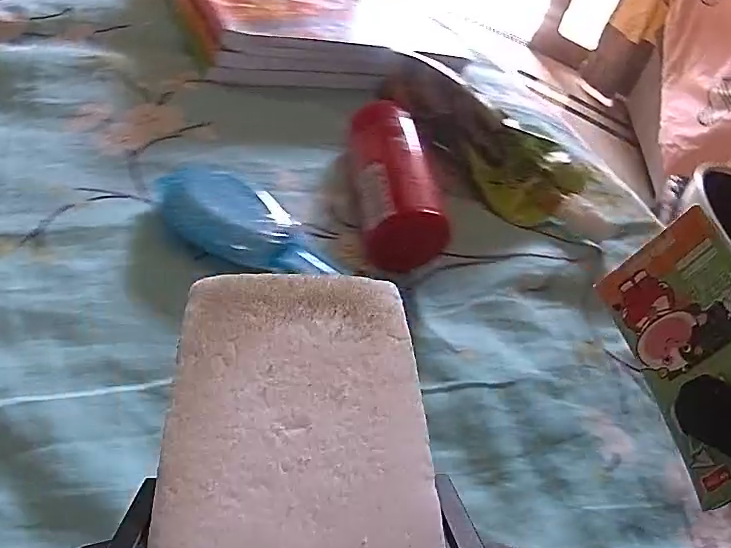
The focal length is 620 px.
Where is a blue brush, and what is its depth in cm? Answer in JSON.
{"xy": [217, 213], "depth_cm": 21.8}
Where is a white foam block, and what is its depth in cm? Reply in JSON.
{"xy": [295, 534], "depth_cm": 9.4}
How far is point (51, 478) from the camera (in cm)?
15.6
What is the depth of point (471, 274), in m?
0.25
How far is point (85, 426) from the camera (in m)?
0.17
